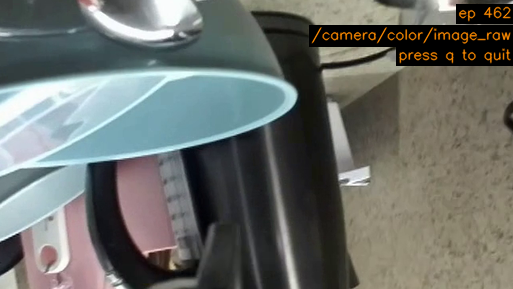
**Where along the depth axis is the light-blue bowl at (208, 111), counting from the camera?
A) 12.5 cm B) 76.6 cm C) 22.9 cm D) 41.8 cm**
D

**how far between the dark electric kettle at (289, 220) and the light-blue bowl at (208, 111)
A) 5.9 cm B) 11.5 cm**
B

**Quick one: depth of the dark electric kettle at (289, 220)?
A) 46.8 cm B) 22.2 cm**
A

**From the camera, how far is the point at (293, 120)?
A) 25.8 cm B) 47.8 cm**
B

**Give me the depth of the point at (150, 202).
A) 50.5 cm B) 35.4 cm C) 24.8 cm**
A

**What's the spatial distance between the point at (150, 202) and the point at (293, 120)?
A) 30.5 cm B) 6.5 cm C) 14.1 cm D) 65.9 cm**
C

